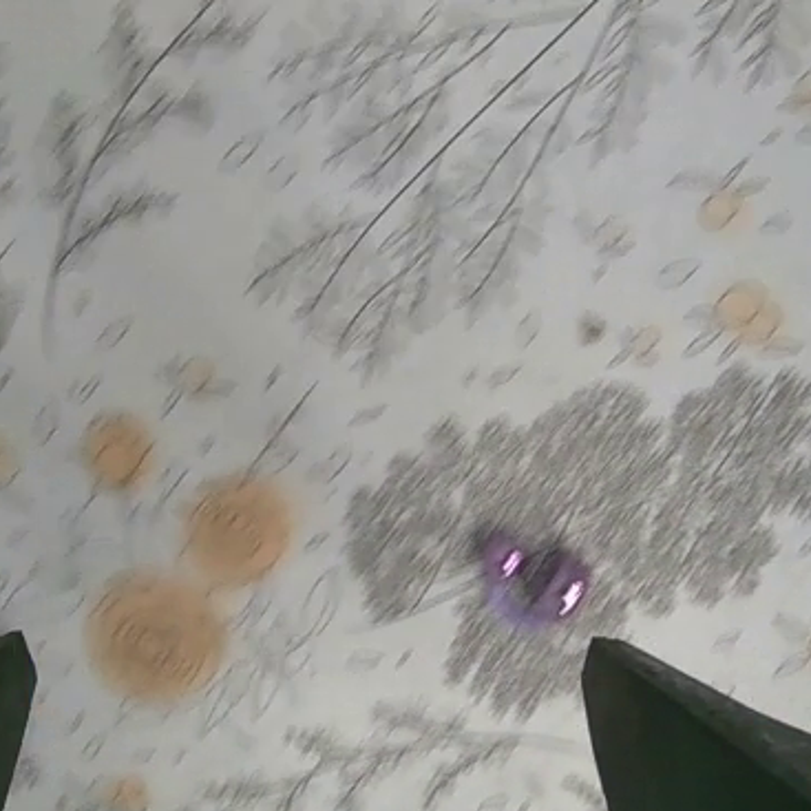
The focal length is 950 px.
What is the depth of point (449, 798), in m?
0.280
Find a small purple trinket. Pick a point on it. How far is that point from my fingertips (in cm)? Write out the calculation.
Where the fingertips would meet: at (302, 660), depth ≈ 14.9 cm
Small purple trinket: at (535, 575), depth ≈ 25.9 cm
Forward = object depth − fingertip depth = 25.9 − 14.9 = 11.0 cm
Right of the fingertips ≈ 6.2 cm
Down from the fingertips ≈ -0.9 cm
Straight-line distance = √(forward² + right² + down²) = √(11.0² + 6.2² + (-0.9)²) = 12.7 cm
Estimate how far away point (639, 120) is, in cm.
22.6
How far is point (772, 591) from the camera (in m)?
0.256
